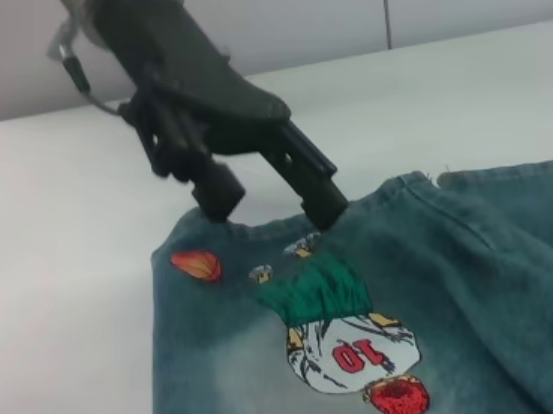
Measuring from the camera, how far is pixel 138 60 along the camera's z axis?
1.446 feet

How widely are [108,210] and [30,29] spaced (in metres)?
0.271

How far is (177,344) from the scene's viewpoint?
0.455m

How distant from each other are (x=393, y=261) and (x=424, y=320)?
0.061 meters

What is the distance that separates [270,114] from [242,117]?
15 mm

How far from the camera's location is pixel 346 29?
0.869 meters

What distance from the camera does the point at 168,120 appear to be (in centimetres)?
42.6

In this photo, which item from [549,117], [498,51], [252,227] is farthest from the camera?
[498,51]

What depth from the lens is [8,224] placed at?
0.632 metres

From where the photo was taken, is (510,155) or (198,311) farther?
(510,155)

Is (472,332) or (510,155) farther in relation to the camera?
(510,155)

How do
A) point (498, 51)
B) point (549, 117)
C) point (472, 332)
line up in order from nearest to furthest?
point (472, 332)
point (549, 117)
point (498, 51)

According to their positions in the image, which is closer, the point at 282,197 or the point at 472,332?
the point at 472,332

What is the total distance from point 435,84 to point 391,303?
0.346 m

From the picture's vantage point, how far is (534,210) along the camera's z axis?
20.81 inches

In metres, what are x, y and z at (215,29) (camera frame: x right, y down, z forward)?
(-0.056, -0.164, 0.847)

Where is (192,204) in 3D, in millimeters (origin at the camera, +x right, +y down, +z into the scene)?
(-56, -2, 615)

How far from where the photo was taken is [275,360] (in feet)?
1.428

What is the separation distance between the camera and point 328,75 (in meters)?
0.838

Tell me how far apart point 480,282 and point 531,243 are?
0.121 feet

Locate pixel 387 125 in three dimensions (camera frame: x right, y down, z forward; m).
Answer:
(0.086, -0.063, 0.696)

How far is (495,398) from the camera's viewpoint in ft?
1.261

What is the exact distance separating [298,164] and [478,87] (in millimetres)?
345
